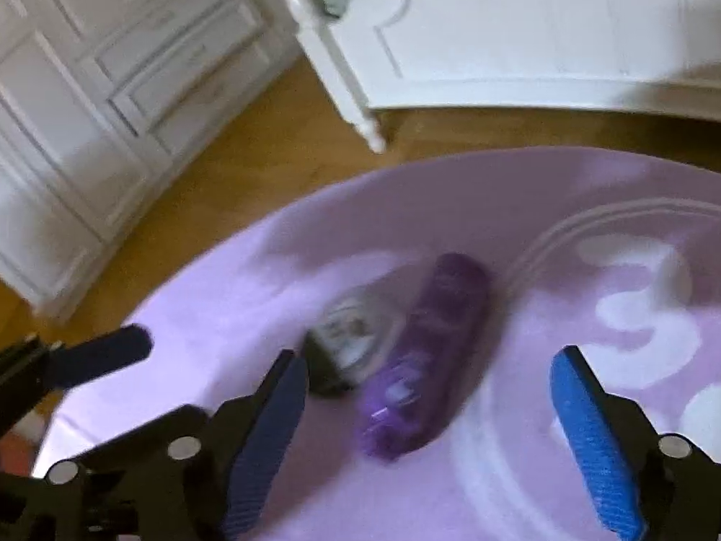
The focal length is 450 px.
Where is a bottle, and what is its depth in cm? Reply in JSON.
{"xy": [427, 368], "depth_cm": 15.9}
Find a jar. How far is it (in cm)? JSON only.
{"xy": [347, 332], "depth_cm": 18.7}
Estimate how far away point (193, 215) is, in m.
1.57
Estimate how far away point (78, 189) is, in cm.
148.6
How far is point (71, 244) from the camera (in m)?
1.50
